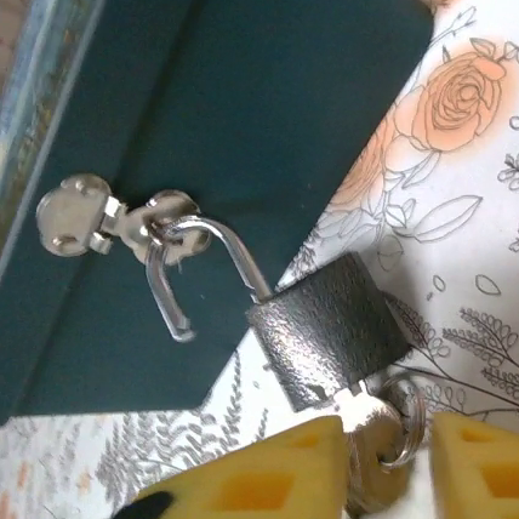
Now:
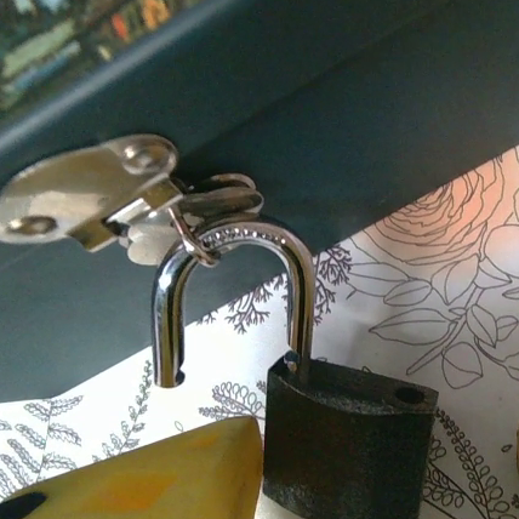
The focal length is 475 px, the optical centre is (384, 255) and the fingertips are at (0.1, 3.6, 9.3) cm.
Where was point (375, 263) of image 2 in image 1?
[329, 215]
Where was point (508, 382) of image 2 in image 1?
[419, 247]
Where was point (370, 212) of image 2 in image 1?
[313, 195]
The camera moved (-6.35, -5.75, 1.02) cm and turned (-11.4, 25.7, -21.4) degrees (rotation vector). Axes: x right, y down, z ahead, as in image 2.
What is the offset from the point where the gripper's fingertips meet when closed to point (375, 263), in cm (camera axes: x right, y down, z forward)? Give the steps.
Match in image 1: (329, 215)
Lens distortion: small
With the camera's turn undone = (329, 215) rotated by (11.4, -25.7, 21.4) degrees = (125, 35)
Disparity in x = 125 − 375 = -250 px
Pixels from centre = 125 − 384 = -259 px
Depth = (focal length × move right − pixels from centre × move ahead) / disparity = (475 × (-6.35) − (-259) × 1.02) / (-250) = (-3016.25 − (-264.18)) / (-250) = -2752.07 / (-250) = 11.0 cm
Right of the camera = (x − centre x) × depth / focal length = (375 − 384) × 11.0 / 475 = -0.2 cm
Down from the camera = (y − centre y) × depth / focal length = (263 − 255) × 11.0 / 475 = 0.2 cm
From the fingertips = (right, down, depth) − fingertips = (-0.2, 0.2, 11.0) − (0.1, 3.6, 9.3) = (-0.3, -3.4, 1.7) cm
Would closing now pinch that exact spot? no
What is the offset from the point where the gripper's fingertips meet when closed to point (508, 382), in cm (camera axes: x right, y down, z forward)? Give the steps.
Match in image 1: (419, 247)
Lens distortion: small
With the camera's turn undone = (419, 247) rotated by (11.4, -25.7, 21.4) degrees = (220, 120)
Disparity in x = 220 − 508 = -288 px
Pixels from centre = 220 − 384 = -164 px
Depth = (focal length × move right − pixels from centre × move ahead) / disparity = (475 × (-6.35) − (-164) × 1.02) / (-288) = (-3016.25 − (-167.28)) / (-288) = -2848.97 / (-288) = 9.9 cm
Right of the camera = (x − centre x) × depth / focal length = (508 − 384) × 9.9 / 475 = 2.6 cm
Down from the camera = (y − centre y) × depth / focal length = (382 − 255) × 9.9 / 475 = 2.6 cm
From the fingertips = (right, down, depth) − fingertips = (2.6, 2.6, 9.9) − (0.1, 3.6, 9.3) = (2.5, -1.0, 0.6) cm
Would closing now pinch that exact spot? maybe
